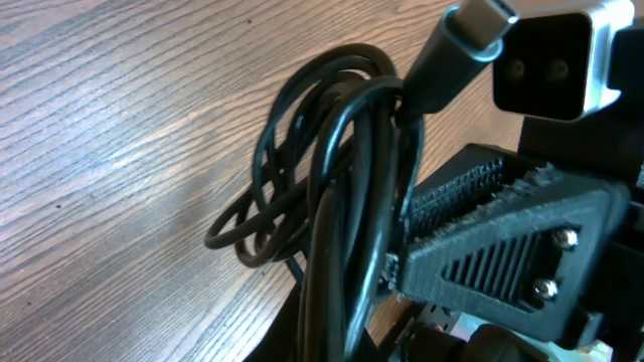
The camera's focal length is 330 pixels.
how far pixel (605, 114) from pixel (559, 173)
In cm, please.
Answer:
3.0 centimeters
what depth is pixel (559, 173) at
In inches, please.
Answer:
The camera is 4.9 inches from pixel (559, 173).
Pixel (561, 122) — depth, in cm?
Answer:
Looks like 13.2 centimeters.
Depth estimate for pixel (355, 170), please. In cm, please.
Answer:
Roughly 8.4 centimeters.
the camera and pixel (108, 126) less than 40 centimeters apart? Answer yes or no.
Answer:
yes
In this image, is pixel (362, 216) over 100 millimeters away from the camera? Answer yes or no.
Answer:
no
